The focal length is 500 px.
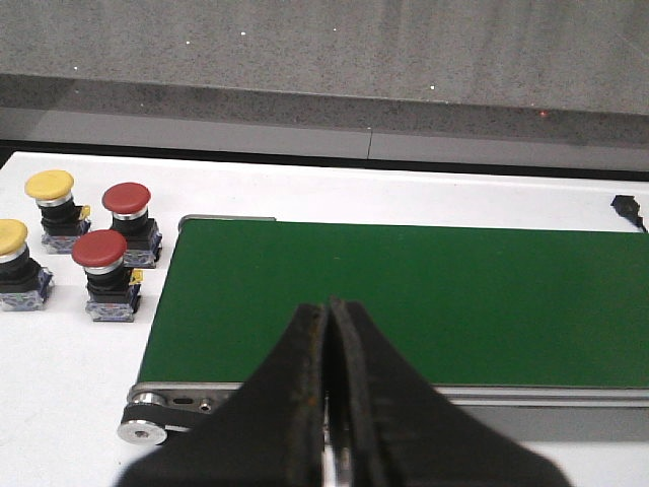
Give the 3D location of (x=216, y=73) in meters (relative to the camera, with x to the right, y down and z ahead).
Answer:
(-0.121, -0.164, 0.556)

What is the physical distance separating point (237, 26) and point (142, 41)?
12.6cm

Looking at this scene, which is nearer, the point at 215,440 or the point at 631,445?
the point at 215,440

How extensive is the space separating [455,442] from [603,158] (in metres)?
0.638

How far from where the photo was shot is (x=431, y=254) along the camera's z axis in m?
0.402

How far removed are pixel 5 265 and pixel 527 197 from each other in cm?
52.2

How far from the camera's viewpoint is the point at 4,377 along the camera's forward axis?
1.208ft

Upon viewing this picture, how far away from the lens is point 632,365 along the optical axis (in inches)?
13.10

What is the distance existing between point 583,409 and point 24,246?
41.8 centimetres

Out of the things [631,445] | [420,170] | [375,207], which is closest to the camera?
[631,445]

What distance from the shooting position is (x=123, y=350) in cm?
39.4

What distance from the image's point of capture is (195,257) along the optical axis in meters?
0.380

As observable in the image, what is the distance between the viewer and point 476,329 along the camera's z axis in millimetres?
348

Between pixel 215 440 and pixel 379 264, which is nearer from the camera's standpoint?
pixel 215 440

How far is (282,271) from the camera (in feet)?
1.237

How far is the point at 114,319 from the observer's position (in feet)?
1.342

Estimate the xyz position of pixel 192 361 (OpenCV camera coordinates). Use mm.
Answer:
(-83, 88, 313)

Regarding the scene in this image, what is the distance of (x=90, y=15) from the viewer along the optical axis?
2.150 feet

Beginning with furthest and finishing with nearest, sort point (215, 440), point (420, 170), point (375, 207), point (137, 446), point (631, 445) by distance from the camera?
point (420, 170) → point (375, 207) → point (631, 445) → point (137, 446) → point (215, 440)

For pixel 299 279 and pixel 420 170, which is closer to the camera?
pixel 299 279

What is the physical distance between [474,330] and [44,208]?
14.36 inches

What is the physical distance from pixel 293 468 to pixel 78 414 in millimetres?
356

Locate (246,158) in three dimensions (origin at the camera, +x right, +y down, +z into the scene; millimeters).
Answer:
(-95, -75, 600)
